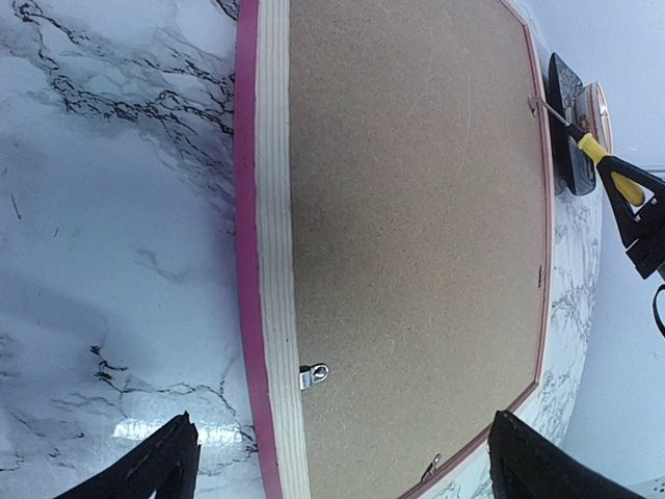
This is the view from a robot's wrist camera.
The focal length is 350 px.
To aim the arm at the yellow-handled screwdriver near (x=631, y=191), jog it 25.0cm right and 4.4cm up.
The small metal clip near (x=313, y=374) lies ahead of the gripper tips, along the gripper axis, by 4.7cm.
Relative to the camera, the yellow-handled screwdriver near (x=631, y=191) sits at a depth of 22.6cm.
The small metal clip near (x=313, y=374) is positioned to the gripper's left.
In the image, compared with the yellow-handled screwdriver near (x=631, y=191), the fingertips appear lower.
